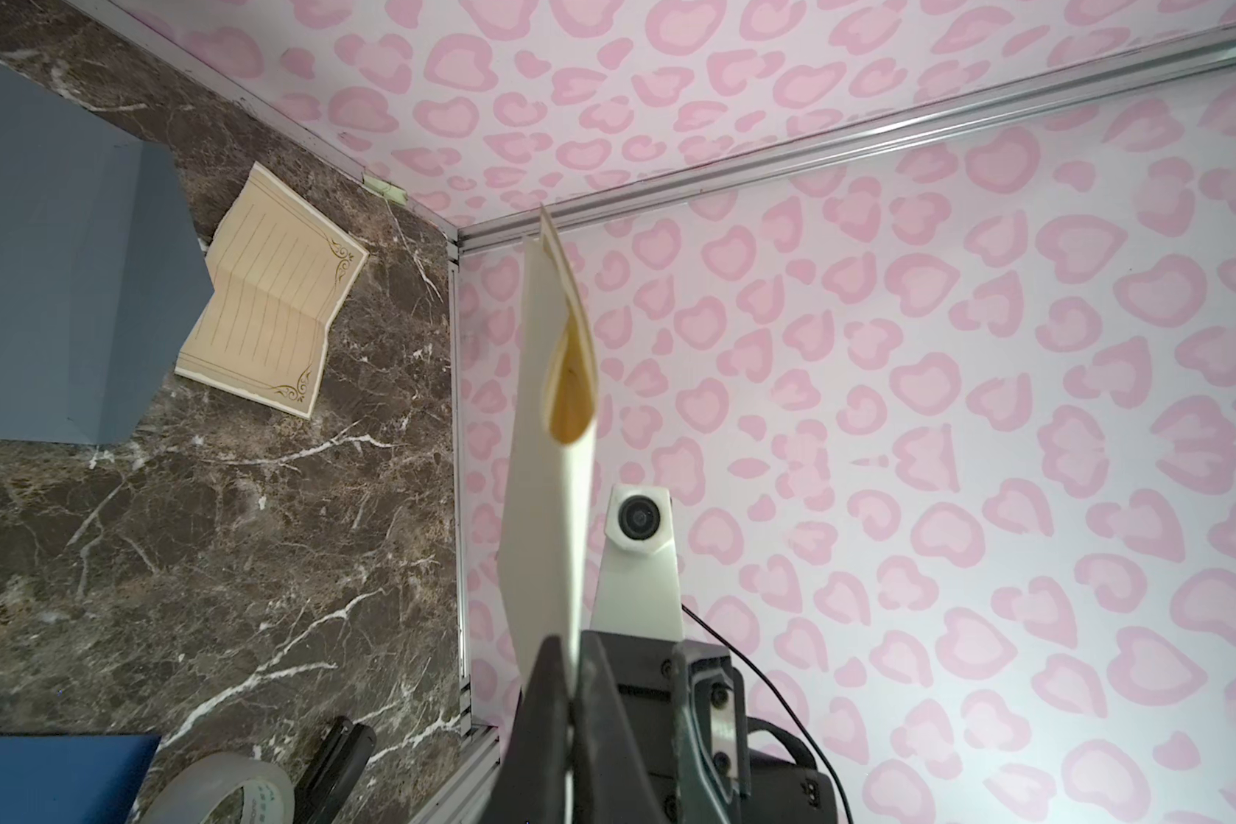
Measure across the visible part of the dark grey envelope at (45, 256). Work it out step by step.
Real size: about 21.8 cm
Edges: (34, 439), (55, 95)
Size in pixels = sqrt((55 - 34)^2 + (439 - 95)^2) = 345 px
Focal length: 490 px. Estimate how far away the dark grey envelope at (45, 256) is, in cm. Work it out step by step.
Depth = focal length * real size / size in pixels = 490 * 21.8 / 345 = 31.0 cm
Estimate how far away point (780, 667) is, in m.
0.63
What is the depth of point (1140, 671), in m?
0.50
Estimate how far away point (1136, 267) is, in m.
0.52
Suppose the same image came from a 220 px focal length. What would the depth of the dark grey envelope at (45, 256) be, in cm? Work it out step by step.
Depth = focal length * real size / size in pixels = 220 * 21.8 / 345 = 13.9 cm
